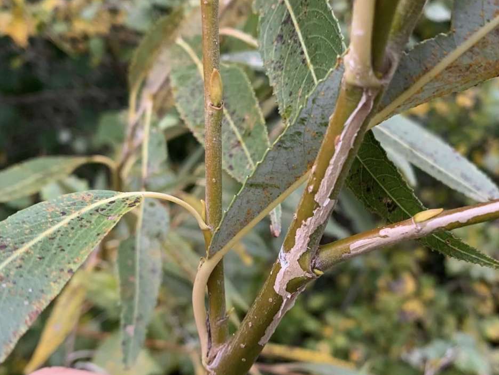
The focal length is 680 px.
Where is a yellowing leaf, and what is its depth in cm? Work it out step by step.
Position in the image: (59, 322)
Opposite edges: (29, 373), (83, 274)
Apparent span = sqrt((83 - 29)^2 + (373 - 274)^2) = 113 px
Actual span: about 3.7 cm
Distance from the camera = focal length * actual span / apparent span = 680 * 3.7 / 113 = 22.3 cm
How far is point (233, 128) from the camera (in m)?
0.14
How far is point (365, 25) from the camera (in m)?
0.07
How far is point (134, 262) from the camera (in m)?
0.17
